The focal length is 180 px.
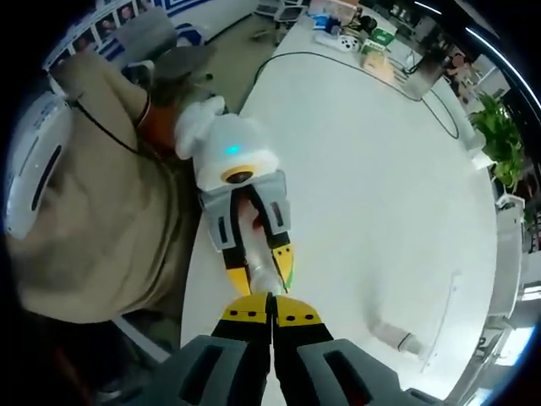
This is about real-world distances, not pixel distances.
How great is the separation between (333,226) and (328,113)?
220mm

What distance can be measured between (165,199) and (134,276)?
0.428ft

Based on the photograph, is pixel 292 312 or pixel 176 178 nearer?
pixel 292 312

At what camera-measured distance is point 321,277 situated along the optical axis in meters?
0.239

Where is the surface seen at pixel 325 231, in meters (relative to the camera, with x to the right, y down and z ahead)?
(0.068, 0.032, 0.255)

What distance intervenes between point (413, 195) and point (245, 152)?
34.8 centimetres

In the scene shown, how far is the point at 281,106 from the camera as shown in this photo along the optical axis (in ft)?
0.978

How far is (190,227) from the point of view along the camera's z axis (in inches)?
10.26

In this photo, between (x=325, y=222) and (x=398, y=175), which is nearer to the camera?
(x=325, y=222)

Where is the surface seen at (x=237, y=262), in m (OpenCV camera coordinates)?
(-0.042, 0.055, 0.178)

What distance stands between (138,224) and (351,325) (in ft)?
1.155

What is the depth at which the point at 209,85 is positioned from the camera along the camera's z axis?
1.152 metres

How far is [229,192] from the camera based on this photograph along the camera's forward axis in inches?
7.22

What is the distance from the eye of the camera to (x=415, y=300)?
244mm

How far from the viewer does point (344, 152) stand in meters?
0.291

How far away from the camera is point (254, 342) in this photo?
0.056m

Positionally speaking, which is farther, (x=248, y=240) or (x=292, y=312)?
(x=248, y=240)
